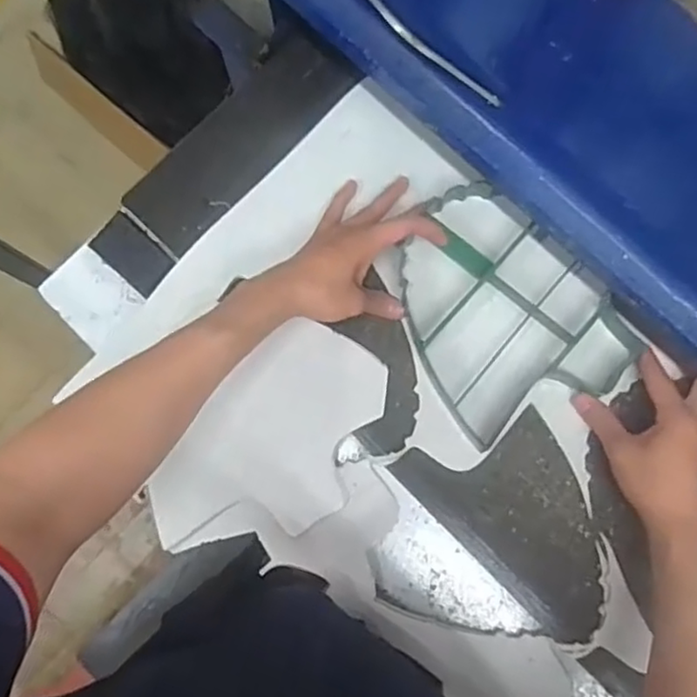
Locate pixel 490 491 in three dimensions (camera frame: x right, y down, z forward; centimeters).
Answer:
(12.4, 12.5, 57.8)

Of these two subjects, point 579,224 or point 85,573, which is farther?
point 85,573

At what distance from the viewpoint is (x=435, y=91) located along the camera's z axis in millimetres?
491

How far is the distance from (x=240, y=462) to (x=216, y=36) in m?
0.455

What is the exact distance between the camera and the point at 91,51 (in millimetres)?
1394

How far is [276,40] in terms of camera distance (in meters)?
0.673

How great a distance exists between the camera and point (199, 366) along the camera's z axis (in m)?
0.478

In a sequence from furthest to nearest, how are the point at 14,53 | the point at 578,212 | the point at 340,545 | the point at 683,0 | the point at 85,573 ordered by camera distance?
the point at 14,53 > the point at 85,573 > the point at 340,545 > the point at 578,212 > the point at 683,0

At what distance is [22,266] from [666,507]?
66.5 centimetres

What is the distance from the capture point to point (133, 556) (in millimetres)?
1591

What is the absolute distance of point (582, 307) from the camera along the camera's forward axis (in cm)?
57.5

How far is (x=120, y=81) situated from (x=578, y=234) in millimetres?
1218

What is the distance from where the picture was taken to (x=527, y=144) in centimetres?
47.3

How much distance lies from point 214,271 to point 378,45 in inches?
9.85

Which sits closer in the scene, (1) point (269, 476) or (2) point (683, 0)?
(2) point (683, 0)

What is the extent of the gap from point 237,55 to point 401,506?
0.493 m

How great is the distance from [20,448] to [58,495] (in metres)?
0.035

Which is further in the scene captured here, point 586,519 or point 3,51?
point 3,51

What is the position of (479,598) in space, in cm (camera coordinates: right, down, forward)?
(11.6, 22.0, 58.5)

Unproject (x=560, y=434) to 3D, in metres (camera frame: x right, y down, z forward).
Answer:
(0.185, 0.075, 0.577)

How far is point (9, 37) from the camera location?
5.713 ft

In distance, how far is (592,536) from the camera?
1.848 ft

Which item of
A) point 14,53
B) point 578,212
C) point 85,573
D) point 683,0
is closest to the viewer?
point 683,0
